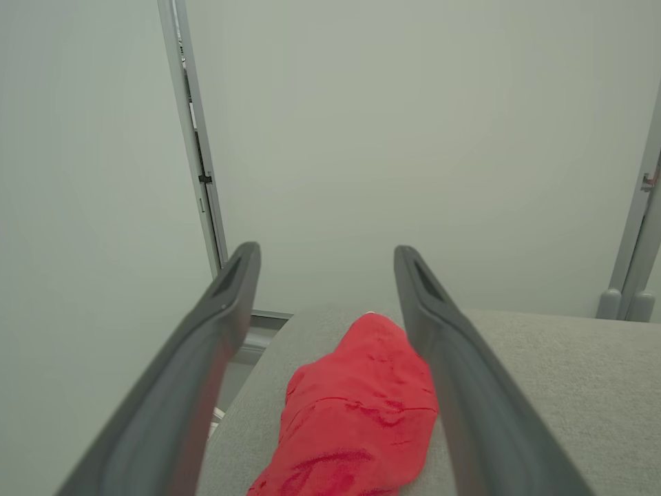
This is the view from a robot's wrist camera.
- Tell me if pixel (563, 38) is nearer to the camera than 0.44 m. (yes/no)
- no
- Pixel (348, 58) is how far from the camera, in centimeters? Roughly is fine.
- about 70 cm
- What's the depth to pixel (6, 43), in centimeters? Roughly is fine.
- about 37 cm
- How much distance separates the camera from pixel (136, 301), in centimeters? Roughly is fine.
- about 60 cm
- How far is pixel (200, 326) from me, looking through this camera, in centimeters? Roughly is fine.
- about 7 cm
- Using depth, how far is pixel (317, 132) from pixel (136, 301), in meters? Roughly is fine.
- about 0.52 m
